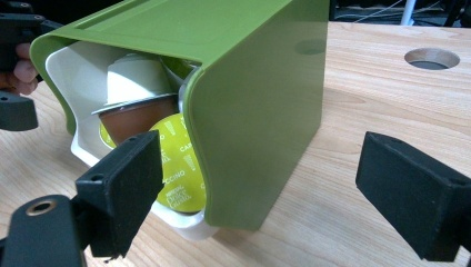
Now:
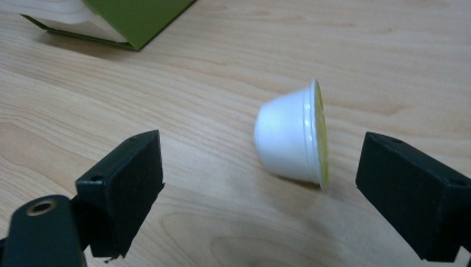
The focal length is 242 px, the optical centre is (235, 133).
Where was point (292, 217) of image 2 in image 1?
out of view
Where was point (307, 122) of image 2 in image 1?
out of view
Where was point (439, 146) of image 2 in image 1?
out of view
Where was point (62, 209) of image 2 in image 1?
on the gripper
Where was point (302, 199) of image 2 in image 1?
out of view
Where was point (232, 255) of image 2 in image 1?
out of view
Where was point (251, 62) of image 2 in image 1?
out of view
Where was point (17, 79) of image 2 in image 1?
hidden
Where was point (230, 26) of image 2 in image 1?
hidden
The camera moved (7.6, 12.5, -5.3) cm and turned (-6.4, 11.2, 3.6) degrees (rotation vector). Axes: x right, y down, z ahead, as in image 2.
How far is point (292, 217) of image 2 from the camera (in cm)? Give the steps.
In image 1: out of view, so can't triangulate
Depth by eye: about 12.2 cm
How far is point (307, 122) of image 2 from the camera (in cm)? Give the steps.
In image 1: out of view, so can't triangulate
Depth by eye: about 10.2 cm
